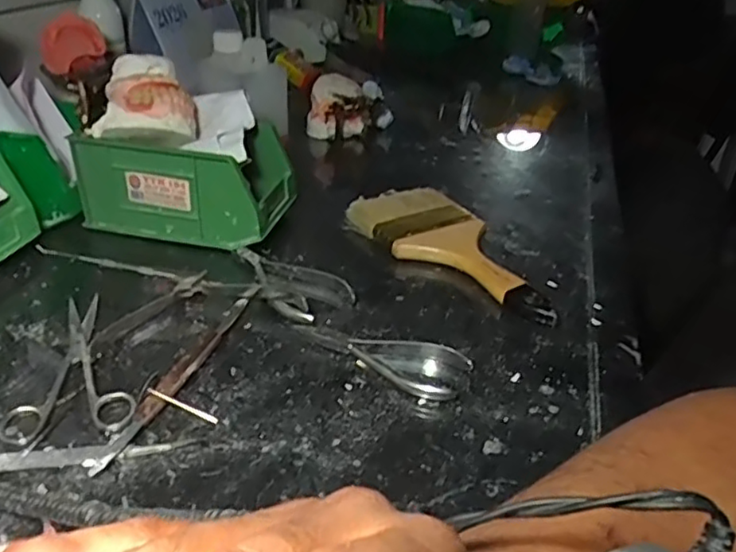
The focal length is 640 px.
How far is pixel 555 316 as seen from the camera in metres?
0.47

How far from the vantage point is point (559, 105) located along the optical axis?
1271 millimetres

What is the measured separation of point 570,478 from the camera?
26.7 centimetres

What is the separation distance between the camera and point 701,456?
279mm

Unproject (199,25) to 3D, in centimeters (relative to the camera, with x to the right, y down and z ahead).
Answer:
(-24.4, -36.2, 91.9)

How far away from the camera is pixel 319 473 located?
34.8cm

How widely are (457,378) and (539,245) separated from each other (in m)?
0.21

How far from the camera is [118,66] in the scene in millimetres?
536

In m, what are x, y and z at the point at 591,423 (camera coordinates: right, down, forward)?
(0.137, 0.091, 0.390)

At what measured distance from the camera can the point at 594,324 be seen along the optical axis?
1.584ft

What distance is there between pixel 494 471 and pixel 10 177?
1.406ft

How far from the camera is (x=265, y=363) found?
42.5cm

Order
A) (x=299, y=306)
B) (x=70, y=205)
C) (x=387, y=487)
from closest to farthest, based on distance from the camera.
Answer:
1. (x=387, y=487)
2. (x=299, y=306)
3. (x=70, y=205)

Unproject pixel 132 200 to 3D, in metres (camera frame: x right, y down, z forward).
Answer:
(-0.206, -0.066, 0.556)

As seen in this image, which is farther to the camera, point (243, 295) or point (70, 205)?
point (70, 205)

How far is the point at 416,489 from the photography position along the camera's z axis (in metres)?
0.34

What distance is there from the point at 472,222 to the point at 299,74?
54.8 cm

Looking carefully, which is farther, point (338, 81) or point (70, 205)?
point (338, 81)

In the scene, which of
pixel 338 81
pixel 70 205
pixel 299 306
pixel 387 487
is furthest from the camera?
pixel 338 81

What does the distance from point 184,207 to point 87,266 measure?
92mm

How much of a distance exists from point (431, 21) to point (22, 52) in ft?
2.83

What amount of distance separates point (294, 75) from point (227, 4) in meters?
0.14

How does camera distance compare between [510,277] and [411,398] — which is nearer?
[411,398]
